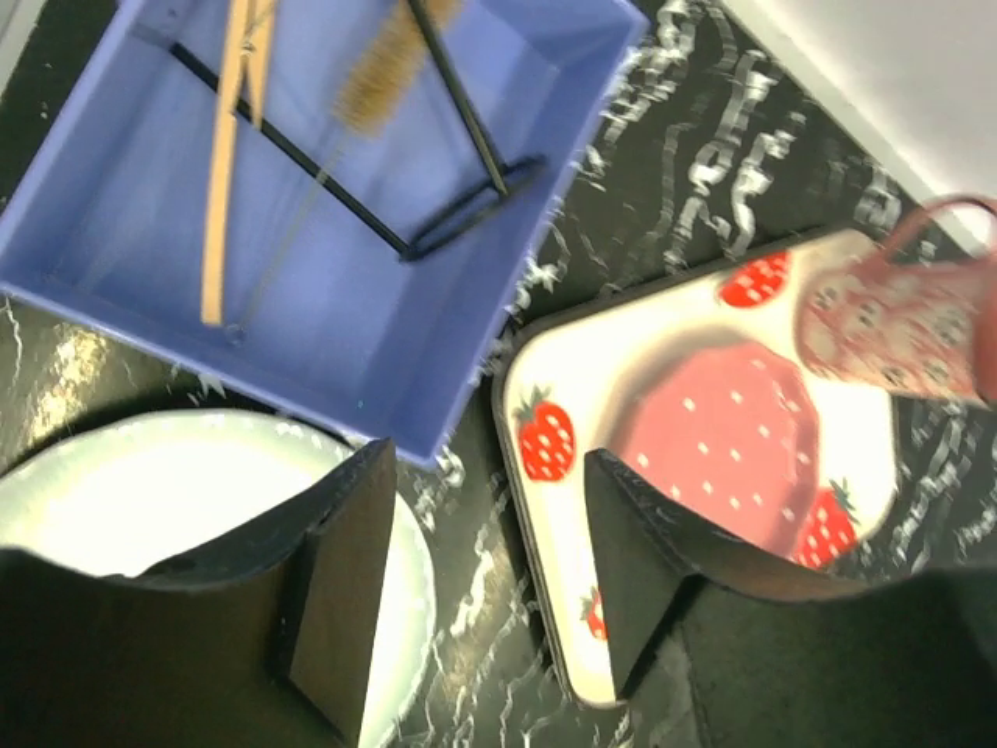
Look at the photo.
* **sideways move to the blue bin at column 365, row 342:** 6.7 centimetres to the left.
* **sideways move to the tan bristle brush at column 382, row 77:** 5.3 centimetres to the left.
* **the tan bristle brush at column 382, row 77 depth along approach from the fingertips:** 20.2 centimetres.
